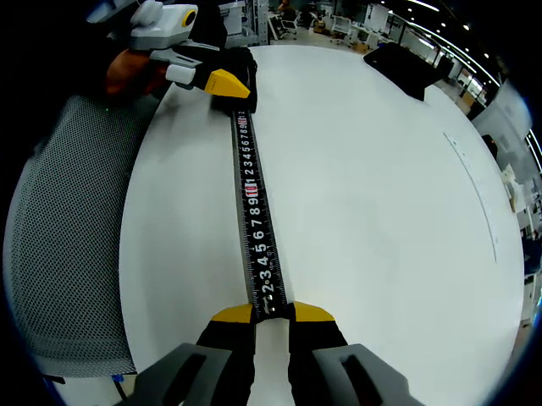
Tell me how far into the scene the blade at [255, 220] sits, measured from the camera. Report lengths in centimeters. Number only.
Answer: 13.0
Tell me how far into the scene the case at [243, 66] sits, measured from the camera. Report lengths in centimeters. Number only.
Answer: 15.7
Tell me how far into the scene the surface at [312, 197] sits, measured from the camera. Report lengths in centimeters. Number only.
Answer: 15.8
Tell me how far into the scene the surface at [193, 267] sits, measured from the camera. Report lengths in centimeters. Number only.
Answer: 13.4
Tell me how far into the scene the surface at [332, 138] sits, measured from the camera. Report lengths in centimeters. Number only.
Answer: 18.6
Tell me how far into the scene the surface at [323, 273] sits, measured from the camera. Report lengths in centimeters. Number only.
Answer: 13.4
